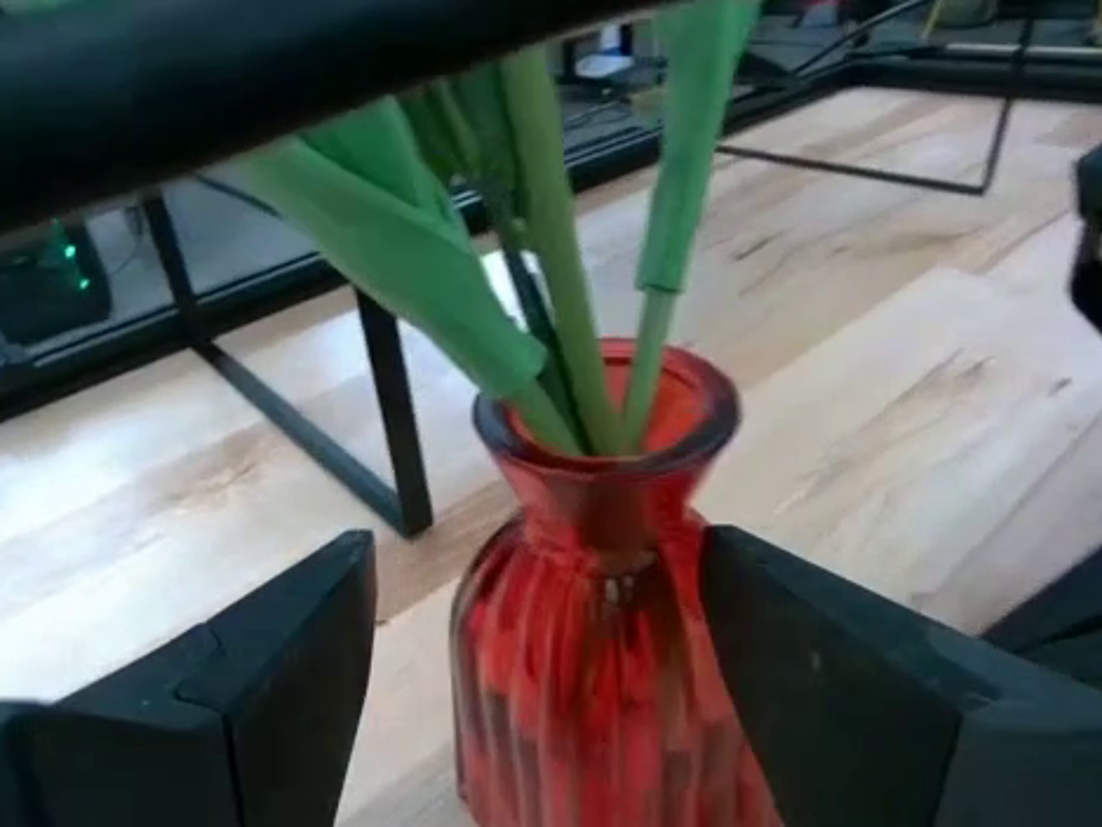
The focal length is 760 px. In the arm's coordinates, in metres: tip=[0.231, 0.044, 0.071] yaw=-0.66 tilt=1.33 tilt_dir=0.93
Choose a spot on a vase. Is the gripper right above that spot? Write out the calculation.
Vase: at (593, 635)
Where the gripper would land: (545, 562)
Gap right in the picture ≈ 0.007 m
Gap up in the picture ≈ 0.001 m
Picture right, in the arm's axes = (cos(yaw), sin(yaw)) = (cos(-0.66), sin(-0.66)) = (0.790, -0.613)
Picture up, in the arm's axes = (-sin(yaw), cos(yaw)) = (0.613, 0.790)
Move = gap right × picture right + gap up × picture up = 0.007 × (0.790, -0.613) + 0.001 × (0.613, 0.790) = (0.006, -0.004) m
New position = tip + move = (0.231, 0.044) + (0.006, -0.004) = (0.237, 0.040) m
Length of the move = √(0.006² + (-0.004)²) = 0.007 m
Lined up (within 0.02 m)? 0.007 < 0.02, so yes
